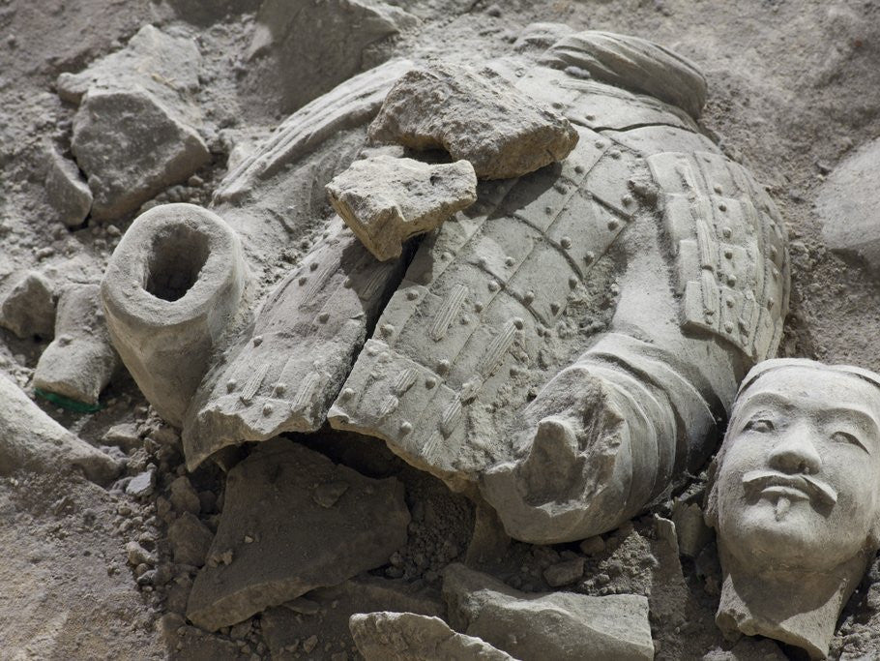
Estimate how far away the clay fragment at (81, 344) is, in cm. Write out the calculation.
Opposite edges: (97, 284), (59, 396)
Physical span ≈ 38.8 cm
Span in pixels = √((97 − 59)² + (396 − 284)²) = 118 px
Focal length ≈ 1170 px
Depth = focal length × physical span / span in pixels = 1170 × 38.8 / 118 = 384.7 cm
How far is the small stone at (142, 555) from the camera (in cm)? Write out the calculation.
Opposite edges: (127, 543), (154, 564)
Physical span ≈ 10.0 cm
Span in pixels = √((154 − 127)² + (564 − 543)²) = 34 px
Depth = focal length × physical span / span in pixels = 1170 × 10.0 / 34 = 344.1 cm
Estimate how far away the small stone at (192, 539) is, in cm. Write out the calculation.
Opposite edges: (188, 512), (188, 566)
Physical span ≈ 15.7 cm
Span in pixels = 566 − 512 = 54 px
Depth = focal length × physical span / span in pixels = 1170 × 15.7 / 54 = 340.2 cm
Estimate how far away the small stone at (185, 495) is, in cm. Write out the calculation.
Opposite edges: (175, 478), (196, 514)
Physical span ≈ 12.6 cm
Span in pixels = √((196 − 175)² + (514 − 478)²) = 42 px
Depth = focal length × physical span / span in pixels = 1170 × 12.6 / 42 = 351.0 cm
